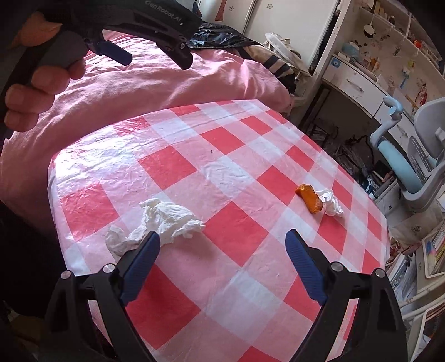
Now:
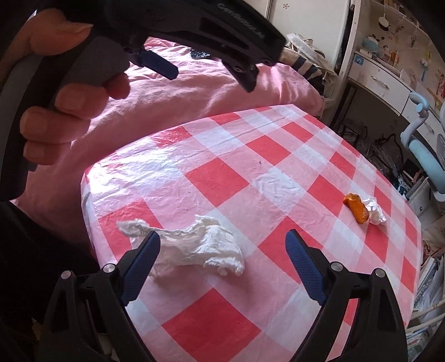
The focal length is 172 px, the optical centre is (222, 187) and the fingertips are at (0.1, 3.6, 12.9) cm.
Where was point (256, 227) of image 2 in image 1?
[199, 210]
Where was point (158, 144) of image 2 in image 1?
[118, 133]
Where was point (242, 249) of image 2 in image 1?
[183, 229]
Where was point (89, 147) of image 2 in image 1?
[57, 134]
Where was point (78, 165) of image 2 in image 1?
[46, 151]
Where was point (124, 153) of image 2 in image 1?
[87, 140]
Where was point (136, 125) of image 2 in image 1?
[101, 114]
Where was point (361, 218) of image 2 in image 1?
[314, 208]
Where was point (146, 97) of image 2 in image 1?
[113, 88]
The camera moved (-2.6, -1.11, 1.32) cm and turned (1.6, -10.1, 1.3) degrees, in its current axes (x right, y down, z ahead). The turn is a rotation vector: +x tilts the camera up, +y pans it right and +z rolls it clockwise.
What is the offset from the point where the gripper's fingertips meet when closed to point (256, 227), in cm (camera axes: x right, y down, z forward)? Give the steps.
In image 1: (199, 210)
Lens distortion: small
With the camera's turn undone = (199, 210) rotated by (-1.6, 10.1, -1.3) degrees = (230, 215)
Parallax in x = 230 - 256 = -26 px
Pixels from centre = 230 - 222 = 8 px
Depth = (focal length · move right - pixels from centre · move ahead) / parallax = (172 · (-2.6) - 8 · 1.32) / (-26) = (-447.2 - 10.56) / (-26) = -457.76 / (-26) = 17.6 cm
Right of the camera ≈ 3.6 cm
Down from the camera ≈ 4.3 cm
From the fingertips = (right, down, depth) - fingertips = (3.6, 4.3, 17.6) - (0.1, 3.6, 12.9) = (3.5, 0.7, 4.7) cm
Would the fingertips close on that exact spot? no
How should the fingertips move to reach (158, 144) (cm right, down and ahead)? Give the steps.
In image 1: (118, 133)
Lens distortion: too large to triangulate
Estimated depth ≈ 22.5 cm
Right of the camera ≈ -9.1 cm
Down from the camera ≈ -6.0 cm
From the fingertips = (right, down, depth) - fingertips = (-9.1, -6.0, 22.5) - (0.1, 3.6, 12.9) = (-9.2, -9.6, 9.6) cm
Would the fingertips close on that exact spot? no
